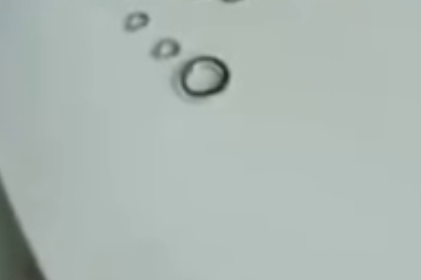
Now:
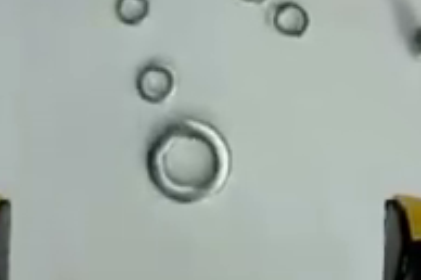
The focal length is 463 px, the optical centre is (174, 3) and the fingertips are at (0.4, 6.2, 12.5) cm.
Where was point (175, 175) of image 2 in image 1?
[201, 88]
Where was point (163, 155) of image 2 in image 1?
[191, 77]
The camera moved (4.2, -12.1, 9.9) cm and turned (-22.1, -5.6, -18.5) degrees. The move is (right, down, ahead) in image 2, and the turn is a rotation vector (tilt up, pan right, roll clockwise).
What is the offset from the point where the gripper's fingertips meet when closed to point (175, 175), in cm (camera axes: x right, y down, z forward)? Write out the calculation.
In image 1: (201, 88)
Lens distortion: small
Without the rotation = (201, 88) rotated by (22.1, 5.6, 18.5) degrees = (247, -78)
Disparity in y = -78 - 175 = -253 px
Pixels from centre = -78 - 3 = -81 px
Depth = (focal length * move down - pixels from centre * move ahead) / disparity = (463 * (-12.1) - (-81) * 9.9) / (-253) = (-5602.3 - (-801.9)) / (-253) = -4800.4 / (-253) = 19.0 cm
Right of the camera: about 0.1 cm
Down from the camera: about 7.5 cm
From the fingertips = (right, down, depth) - fingertips = (0.1, 7.5, 19.0) - (0.4, 6.2, 12.5) = (-0.3, 1.3, 6.5) cm
Would closing now pinch that exact spot? no
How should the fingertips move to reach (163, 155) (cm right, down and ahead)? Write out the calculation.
In image 1: (191, 77)
Lens distortion: small
Without the rotation = (191, 77) rotated by (22.1, 5.6, 18.5) degrees = (241, -92)
Disparity in y = -92 - 155 = -247 px
Pixels from centre = -92 - 3 = -95 px
Depth = (focal length * move down - pixels from centre * move ahead) / disparity = (463 * (-12.1) - (-95) * 9.9) / (-247) = (-5602.3 - (-940.5)) / (-247) = -4661.8 / (-247) = 18.9 cm
Right of the camera: about -0.4 cm
Down from the camera: about 6.5 cm
From the fingertips = (right, down, depth) - fingertips = (-0.4, 6.5, 18.9) - (0.4, 6.2, 12.5) = (-0.8, 0.3, 6.4) cm
Would closing now pinch that exact spot? no
